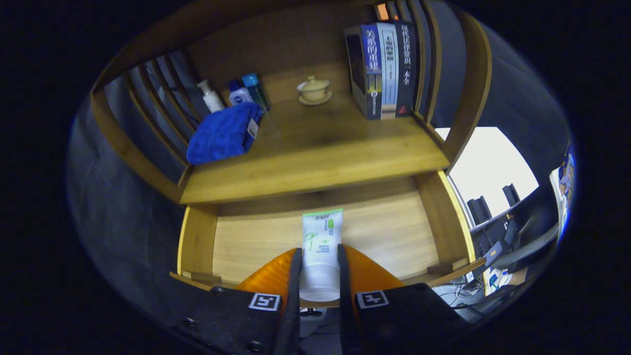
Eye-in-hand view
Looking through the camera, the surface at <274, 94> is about 19 inches away.
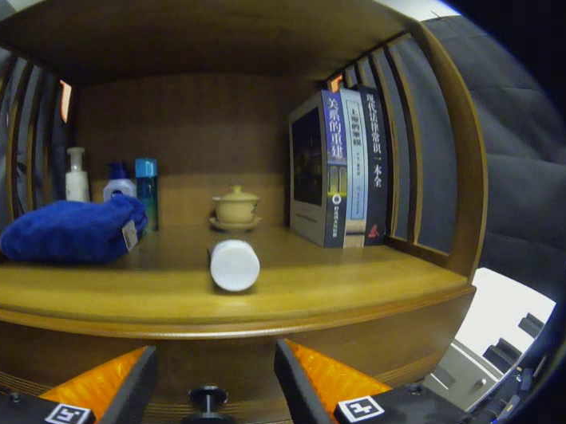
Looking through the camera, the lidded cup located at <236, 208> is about 17 inches away.
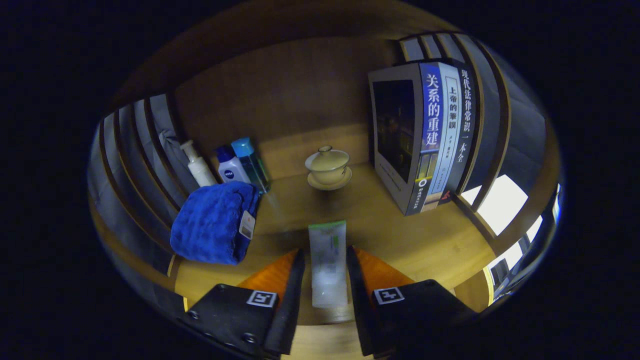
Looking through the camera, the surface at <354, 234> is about 9 inches away.
